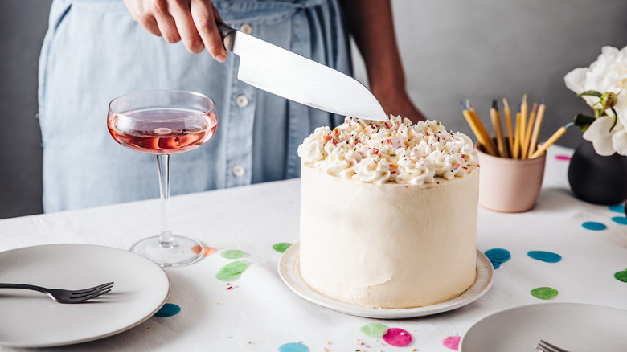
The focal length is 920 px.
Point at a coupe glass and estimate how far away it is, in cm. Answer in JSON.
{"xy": [163, 141], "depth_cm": 88.1}
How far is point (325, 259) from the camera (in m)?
0.83
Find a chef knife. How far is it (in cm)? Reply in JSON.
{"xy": [300, 78], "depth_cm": 89.8}
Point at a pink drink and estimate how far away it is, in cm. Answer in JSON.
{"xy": [162, 129], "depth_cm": 87.1}
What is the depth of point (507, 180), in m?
1.04
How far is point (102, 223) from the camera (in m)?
1.00
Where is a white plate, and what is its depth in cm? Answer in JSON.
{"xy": [382, 313], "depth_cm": 80.5}
